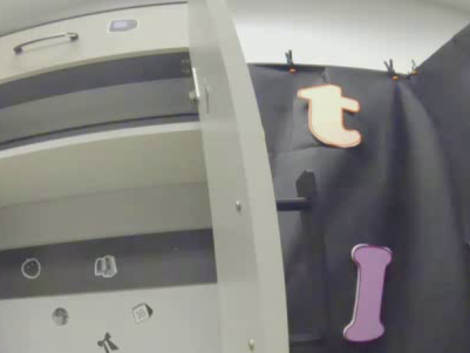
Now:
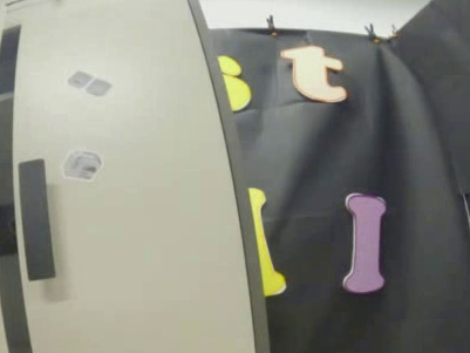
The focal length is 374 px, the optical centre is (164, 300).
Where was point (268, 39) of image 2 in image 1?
[286, 75]
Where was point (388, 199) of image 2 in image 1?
[394, 250]
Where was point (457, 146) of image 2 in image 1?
[467, 194]
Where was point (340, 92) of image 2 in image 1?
[355, 136]
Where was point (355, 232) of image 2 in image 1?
[359, 283]
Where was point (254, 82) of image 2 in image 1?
[269, 123]
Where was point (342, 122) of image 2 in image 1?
[355, 167]
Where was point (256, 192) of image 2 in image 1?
hidden
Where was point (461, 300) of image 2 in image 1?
[458, 349]
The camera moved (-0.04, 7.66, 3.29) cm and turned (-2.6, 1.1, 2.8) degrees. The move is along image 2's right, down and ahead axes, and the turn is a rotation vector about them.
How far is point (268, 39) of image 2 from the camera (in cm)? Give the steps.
In image 1: (286, 75)
Lens distortion: too large to triangulate
Depth ~ 92.2 cm
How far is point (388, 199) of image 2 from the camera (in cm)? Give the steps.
In image 1: (394, 250)
Lens distortion: too large to triangulate
Depth ~ 83.3 cm
